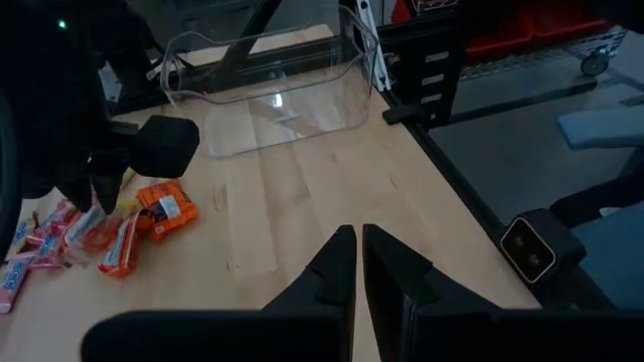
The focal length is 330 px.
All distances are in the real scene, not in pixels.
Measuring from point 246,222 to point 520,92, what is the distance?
2.006m

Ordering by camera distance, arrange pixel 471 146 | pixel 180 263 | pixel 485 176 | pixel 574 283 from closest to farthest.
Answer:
pixel 574 283, pixel 180 263, pixel 485 176, pixel 471 146

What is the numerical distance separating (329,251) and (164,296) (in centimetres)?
27.6

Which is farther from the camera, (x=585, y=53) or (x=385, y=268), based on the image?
(x=585, y=53)

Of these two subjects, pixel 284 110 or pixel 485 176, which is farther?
pixel 485 176

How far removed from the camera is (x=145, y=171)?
26.3 cm

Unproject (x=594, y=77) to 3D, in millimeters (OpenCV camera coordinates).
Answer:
(1602, -629, 1911)

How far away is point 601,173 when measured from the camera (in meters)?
1.403

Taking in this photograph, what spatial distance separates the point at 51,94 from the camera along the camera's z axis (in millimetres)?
164

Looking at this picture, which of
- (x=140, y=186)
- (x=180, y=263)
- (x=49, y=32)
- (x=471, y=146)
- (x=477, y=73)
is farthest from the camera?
(x=477, y=73)

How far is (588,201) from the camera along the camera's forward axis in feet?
2.016

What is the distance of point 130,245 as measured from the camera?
316mm

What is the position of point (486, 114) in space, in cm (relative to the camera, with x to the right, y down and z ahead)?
(87.0, -37.4, 173.5)

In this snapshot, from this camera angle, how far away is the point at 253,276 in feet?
1.000

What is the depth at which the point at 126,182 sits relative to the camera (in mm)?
404

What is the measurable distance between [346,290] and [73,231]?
1.259 ft

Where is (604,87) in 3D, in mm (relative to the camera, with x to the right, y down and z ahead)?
(1595, -547, 1834)

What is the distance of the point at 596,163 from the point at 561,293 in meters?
1.587

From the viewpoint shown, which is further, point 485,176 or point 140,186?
point 485,176

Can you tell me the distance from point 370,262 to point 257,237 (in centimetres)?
25.9

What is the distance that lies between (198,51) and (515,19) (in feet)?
5.961

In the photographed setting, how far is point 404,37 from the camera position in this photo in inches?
22.24

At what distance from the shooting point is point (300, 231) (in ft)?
1.098
